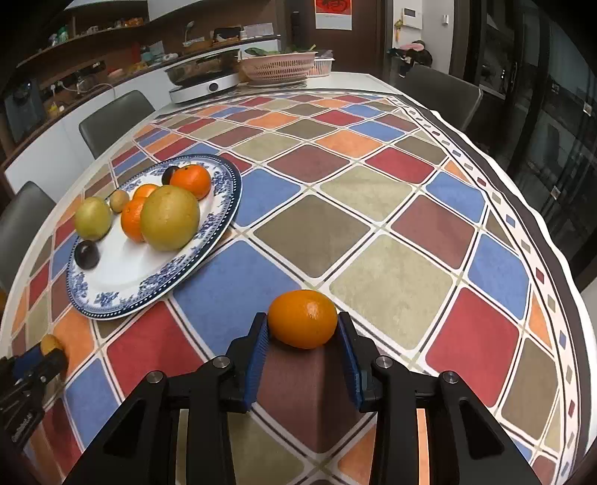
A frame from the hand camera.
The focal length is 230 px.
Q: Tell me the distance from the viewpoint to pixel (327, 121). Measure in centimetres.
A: 32.1
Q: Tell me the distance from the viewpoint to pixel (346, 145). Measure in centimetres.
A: 26.2
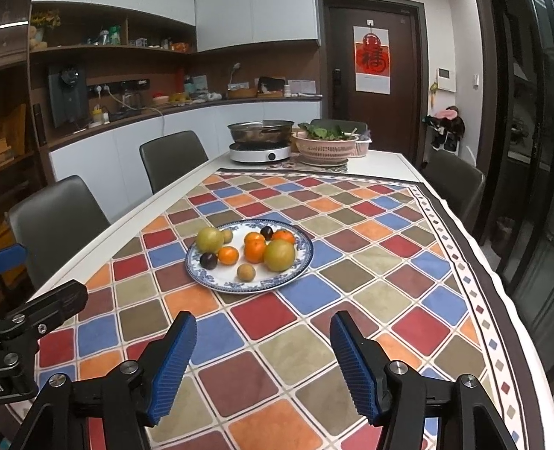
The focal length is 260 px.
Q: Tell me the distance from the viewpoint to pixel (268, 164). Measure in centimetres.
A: 97.7
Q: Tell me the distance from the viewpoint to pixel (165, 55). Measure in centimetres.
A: 168.4
